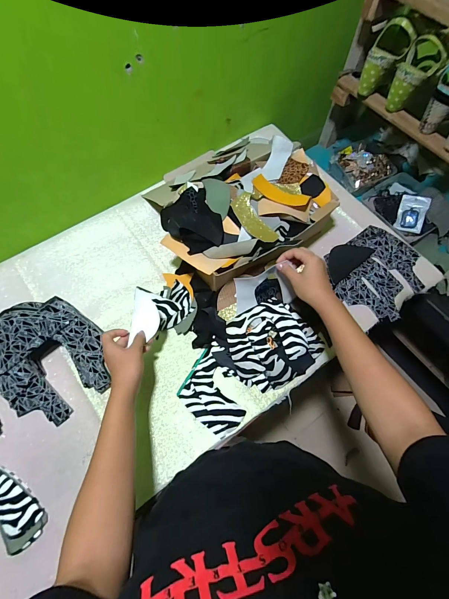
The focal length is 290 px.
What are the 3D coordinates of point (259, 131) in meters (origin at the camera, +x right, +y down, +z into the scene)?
(0.097, -0.469, 0.797)

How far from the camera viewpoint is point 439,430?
32.1 centimetres

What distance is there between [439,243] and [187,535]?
946 mm

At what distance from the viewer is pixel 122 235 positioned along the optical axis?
68.8cm

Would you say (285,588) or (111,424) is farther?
(111,424)

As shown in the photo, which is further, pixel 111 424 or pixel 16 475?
pixel 16 475

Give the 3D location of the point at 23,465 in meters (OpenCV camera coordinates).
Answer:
(-0.355, 0.294, 0.505)

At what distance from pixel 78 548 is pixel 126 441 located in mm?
116

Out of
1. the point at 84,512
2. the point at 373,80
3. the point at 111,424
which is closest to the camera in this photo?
the point at 84,512

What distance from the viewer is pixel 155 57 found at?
0.517 m

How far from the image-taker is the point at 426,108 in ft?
2.056

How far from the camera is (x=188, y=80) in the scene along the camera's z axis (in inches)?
23.17

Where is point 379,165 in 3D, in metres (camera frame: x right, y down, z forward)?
(0.465, -0.401, 0.857)

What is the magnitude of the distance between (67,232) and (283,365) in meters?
0.579

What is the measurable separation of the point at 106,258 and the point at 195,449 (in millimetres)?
451

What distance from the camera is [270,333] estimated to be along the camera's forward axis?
22.49 inches

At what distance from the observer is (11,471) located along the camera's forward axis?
500 mm

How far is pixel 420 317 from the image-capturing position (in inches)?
31.82

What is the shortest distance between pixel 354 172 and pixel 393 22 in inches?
12.80

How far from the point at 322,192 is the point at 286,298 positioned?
0.244 metres

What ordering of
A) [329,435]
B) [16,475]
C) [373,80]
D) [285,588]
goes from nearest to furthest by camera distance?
[285,588] → [16,475] → [373,80] → [329,435]

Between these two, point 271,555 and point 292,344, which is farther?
point 292,344

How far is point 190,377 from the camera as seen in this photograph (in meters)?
0.563
